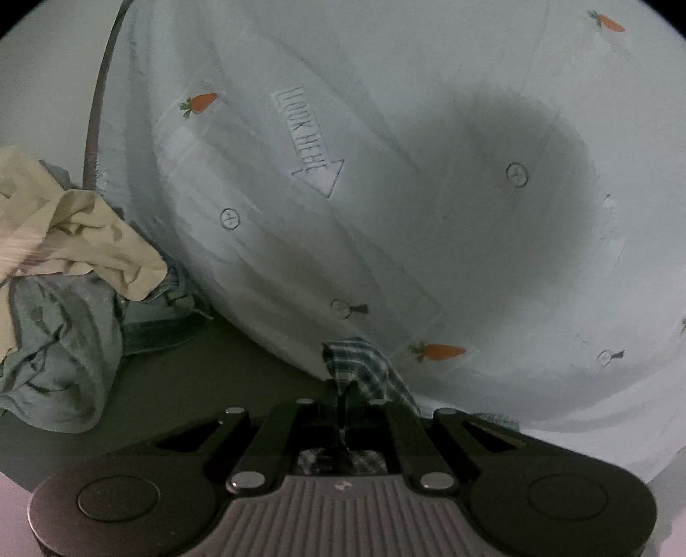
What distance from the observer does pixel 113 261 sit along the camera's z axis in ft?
1.014

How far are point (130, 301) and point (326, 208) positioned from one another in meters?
0.255

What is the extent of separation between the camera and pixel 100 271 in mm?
287

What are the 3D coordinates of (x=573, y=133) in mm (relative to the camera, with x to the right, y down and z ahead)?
(229, -178, 223)

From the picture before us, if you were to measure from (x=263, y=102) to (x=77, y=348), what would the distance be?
31.4cm

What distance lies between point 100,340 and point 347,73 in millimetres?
367

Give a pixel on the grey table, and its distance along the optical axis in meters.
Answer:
(193, 377), 0.372 meters

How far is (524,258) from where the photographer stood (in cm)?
29.2

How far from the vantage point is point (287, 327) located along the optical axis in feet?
1.334

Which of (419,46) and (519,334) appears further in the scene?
(519,334)

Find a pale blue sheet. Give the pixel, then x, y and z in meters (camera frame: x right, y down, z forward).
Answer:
(428, 193), at (0.082, -0.115, 0.290)

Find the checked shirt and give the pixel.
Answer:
(360, 364)

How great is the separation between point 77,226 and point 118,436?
24.1 cm

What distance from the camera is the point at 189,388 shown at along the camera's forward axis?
0.356m

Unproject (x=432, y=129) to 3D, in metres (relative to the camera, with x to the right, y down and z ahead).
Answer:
(0.084, -0.174, 0.262)

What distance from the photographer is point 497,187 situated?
271 millimetres

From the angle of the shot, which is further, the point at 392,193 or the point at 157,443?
the point at 392,193

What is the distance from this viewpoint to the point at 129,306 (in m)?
0.320

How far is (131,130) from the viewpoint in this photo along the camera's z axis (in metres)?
0.313

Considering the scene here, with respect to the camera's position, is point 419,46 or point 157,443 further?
point 419,46
